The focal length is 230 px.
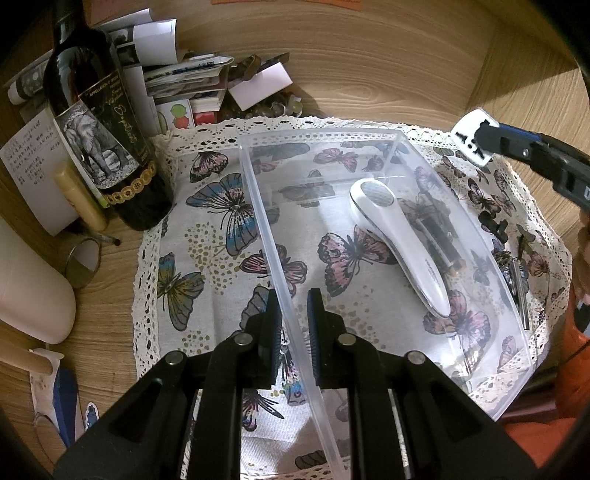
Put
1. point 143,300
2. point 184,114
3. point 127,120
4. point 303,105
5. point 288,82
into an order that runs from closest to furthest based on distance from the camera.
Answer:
point 127,120
point 143,300
point 184,114
point 288,82
point 303,105

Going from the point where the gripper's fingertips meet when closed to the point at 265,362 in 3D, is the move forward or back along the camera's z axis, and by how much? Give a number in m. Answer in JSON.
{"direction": "back", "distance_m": 0.061}

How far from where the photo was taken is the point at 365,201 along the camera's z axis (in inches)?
7.64

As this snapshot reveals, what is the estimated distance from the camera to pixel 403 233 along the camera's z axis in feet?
0.599

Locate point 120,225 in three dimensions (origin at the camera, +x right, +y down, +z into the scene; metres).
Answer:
(-0.210, -0.016, 0.213)

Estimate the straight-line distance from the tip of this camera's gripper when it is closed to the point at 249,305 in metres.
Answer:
0.055

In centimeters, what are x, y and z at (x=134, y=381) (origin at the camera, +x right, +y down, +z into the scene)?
(-13.8, 12.2, 12.8)

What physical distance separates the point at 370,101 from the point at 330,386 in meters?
0.422

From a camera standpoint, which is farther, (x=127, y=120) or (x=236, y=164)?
(x=236, y=164)

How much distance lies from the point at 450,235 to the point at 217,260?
20.6cm

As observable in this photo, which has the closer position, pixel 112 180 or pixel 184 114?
pixel 112 180

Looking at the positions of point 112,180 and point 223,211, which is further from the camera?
point 223,211

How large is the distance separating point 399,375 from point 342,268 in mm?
132

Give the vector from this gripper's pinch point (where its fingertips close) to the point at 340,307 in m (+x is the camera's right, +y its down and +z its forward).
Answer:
(0.037, 0.021, 0.043)

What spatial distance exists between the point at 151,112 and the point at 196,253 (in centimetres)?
15.1

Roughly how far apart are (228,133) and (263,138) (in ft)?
0.295

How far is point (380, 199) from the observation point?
192 millimetres

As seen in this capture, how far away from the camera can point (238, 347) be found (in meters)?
0.072

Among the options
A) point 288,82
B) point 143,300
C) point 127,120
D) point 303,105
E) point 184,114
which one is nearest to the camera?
point 127,120

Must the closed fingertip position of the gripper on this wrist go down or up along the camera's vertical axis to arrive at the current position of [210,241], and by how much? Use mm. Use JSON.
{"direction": "up", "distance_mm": 32}

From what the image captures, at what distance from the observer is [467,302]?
17.7cm

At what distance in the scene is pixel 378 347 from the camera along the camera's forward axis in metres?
0.157

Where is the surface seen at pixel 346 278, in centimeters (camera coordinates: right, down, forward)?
(4.4, 3.4, 18.7)

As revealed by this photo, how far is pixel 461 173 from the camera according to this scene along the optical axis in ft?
0.978

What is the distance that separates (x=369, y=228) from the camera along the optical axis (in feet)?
0.657

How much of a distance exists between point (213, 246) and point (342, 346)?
0.511 ft

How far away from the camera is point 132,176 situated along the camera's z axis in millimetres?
158
